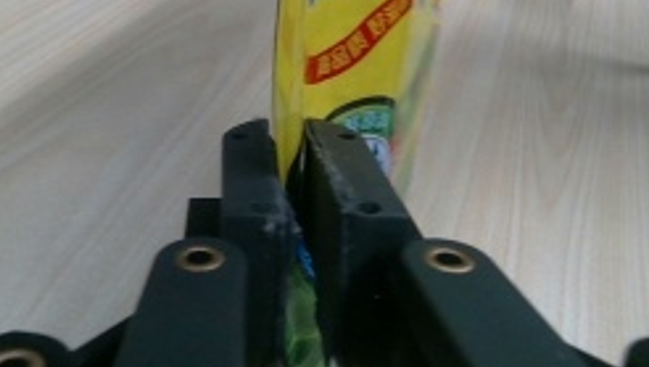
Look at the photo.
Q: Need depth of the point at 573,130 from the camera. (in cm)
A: Estimated at 32.5 cm.
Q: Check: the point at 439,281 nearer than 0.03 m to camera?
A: no
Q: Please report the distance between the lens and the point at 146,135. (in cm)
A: The point at 146,135 sits about 22.4 cm away.
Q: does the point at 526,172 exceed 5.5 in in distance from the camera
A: yes
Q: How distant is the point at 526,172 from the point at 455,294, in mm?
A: I'd say 232 mm.
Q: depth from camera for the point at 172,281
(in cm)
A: The camera is 6.8 cm from the point at 172,281.
